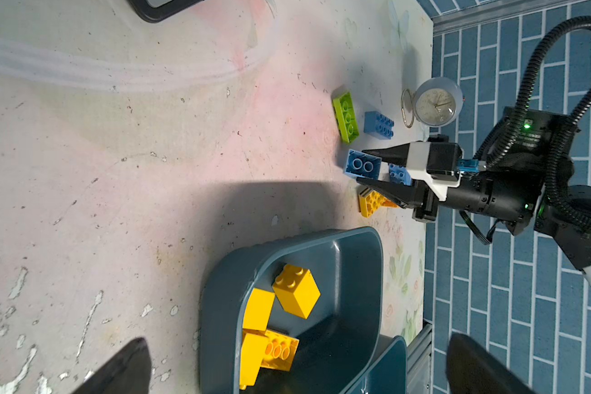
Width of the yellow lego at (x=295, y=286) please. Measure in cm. Maybe 5.1 centimeters.
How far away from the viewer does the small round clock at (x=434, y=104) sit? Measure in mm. Somewhere near 601 millimeters.
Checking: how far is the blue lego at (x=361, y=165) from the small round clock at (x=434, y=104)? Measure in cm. They're about 29.8 centimeters apart.
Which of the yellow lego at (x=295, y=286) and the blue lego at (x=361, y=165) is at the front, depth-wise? The yellow lego sits closer.
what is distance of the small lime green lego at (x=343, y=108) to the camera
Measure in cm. Maybe 41.9 centimeters.
